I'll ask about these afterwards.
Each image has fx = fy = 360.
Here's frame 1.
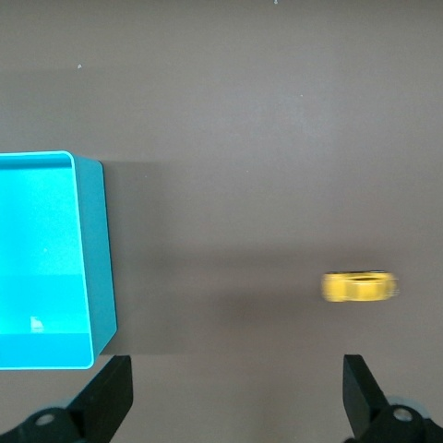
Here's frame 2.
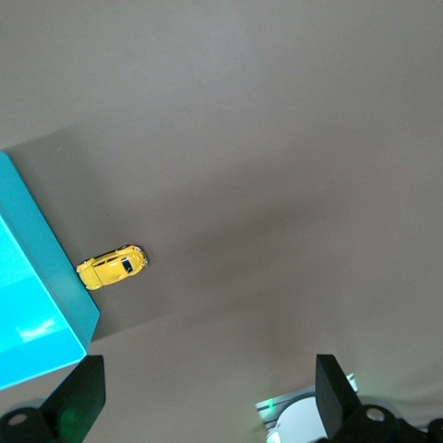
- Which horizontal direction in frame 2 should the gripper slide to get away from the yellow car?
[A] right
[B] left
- [A] right
